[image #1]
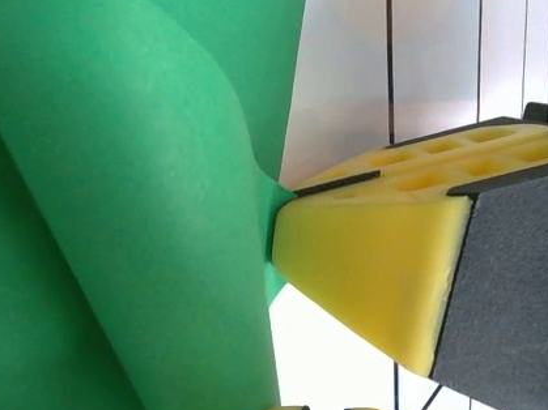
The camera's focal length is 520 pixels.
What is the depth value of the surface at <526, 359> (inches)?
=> 3.6
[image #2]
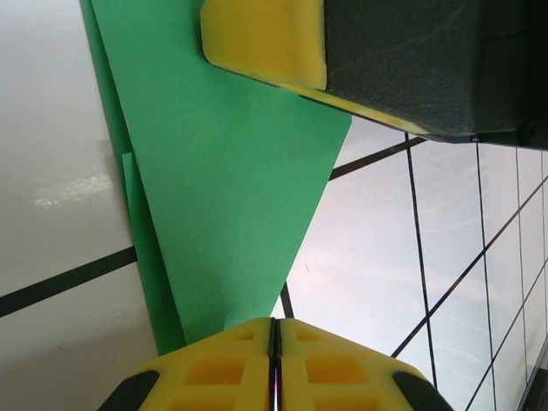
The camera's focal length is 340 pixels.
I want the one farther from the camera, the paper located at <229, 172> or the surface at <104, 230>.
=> paper located at <229, 172>
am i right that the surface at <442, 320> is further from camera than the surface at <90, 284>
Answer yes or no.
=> Yes
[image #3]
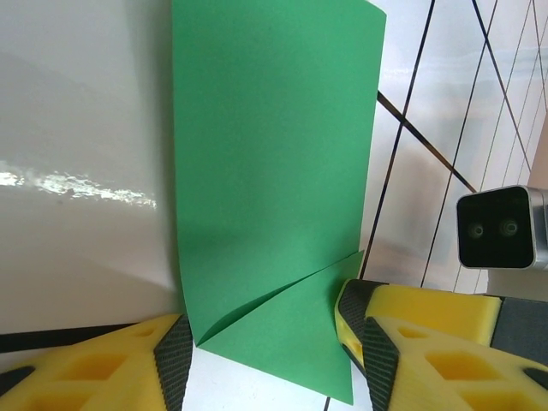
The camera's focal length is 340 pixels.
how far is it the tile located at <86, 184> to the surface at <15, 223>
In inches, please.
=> 0.6
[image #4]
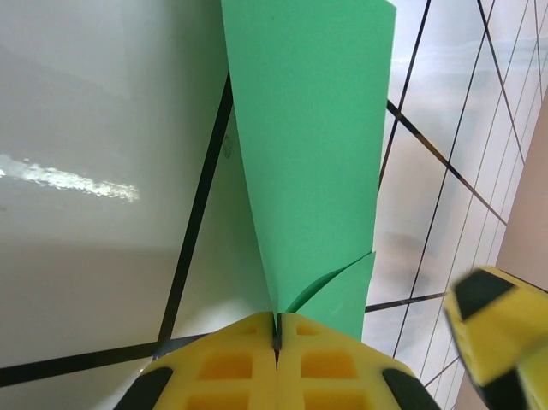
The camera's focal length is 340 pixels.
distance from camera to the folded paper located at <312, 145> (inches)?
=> 4.3
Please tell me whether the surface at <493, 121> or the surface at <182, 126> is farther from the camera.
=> surface at <493, 121>
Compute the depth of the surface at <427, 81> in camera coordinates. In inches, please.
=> 7.1
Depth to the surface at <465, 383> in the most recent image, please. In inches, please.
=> 21.9
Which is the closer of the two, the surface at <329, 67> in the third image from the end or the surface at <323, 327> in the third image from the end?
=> surface at <329, 67> in the third image from the end
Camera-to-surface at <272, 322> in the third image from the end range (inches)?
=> 3.4
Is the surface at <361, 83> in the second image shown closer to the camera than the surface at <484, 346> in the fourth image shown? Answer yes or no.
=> Yes
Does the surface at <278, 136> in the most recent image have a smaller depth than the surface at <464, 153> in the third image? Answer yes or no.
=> Yes
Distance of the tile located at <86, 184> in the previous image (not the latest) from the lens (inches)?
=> 2.8
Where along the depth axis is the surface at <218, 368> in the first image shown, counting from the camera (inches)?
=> 3.0
